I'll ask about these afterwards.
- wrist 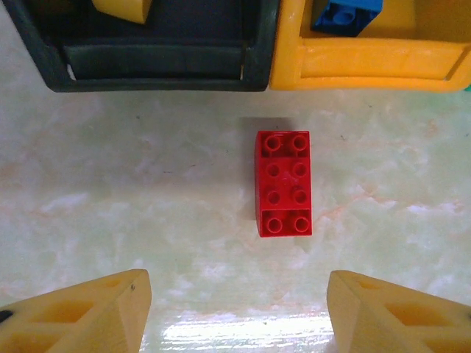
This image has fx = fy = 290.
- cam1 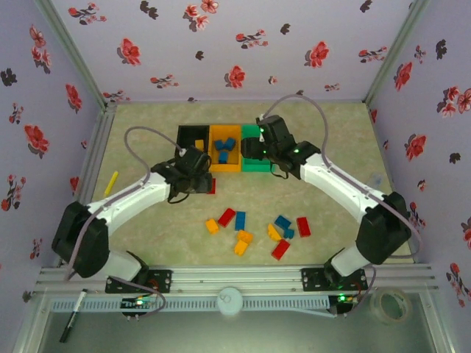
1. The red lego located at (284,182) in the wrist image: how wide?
approximately 1.3 in
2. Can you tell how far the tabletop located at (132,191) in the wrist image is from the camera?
approximately 7.3 in
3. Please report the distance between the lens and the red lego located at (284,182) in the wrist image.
approximately 6.8 in
